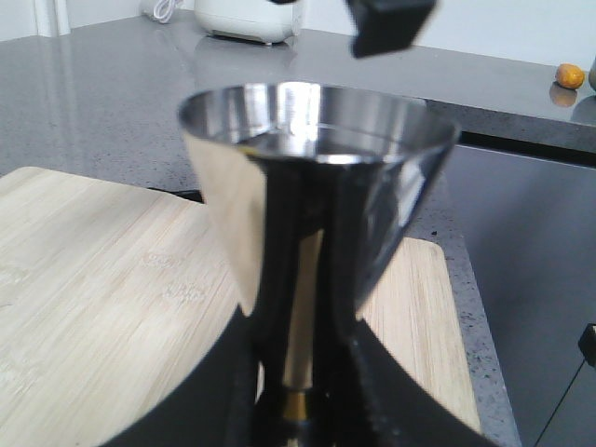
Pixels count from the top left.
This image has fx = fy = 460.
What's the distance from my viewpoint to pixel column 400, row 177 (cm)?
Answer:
6.7 cm
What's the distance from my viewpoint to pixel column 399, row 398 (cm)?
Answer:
6.8 cm
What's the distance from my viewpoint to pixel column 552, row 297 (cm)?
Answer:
76.4 cm
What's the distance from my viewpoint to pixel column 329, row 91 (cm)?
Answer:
11.9 cm
